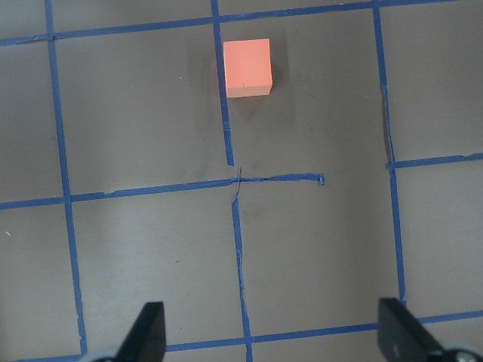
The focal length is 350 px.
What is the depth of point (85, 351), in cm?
52.4
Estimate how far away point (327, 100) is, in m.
0.519
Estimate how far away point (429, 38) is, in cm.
51.8
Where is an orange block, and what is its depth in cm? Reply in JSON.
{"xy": [247, 68], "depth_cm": 45.8}
